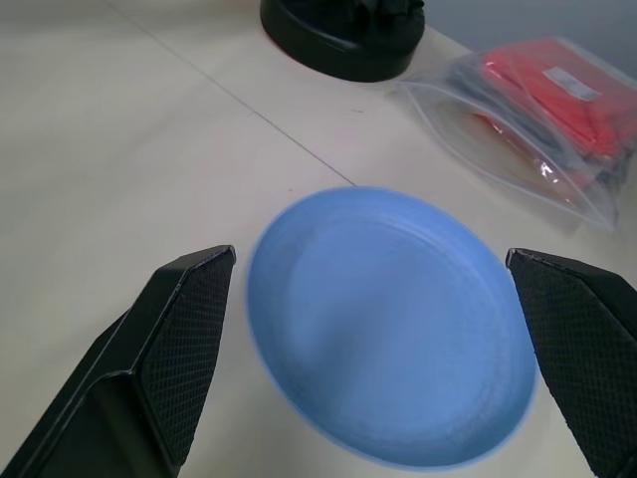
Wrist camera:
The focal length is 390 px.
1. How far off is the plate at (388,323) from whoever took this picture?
Approx. 260 mm.
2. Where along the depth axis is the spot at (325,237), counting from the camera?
Approx. 291 mm.
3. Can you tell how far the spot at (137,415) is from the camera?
Approx. 60 mm.
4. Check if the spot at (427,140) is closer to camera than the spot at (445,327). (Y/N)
N.
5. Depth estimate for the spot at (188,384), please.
Approx. 72 mm.
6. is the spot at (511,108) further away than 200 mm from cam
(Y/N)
Y.
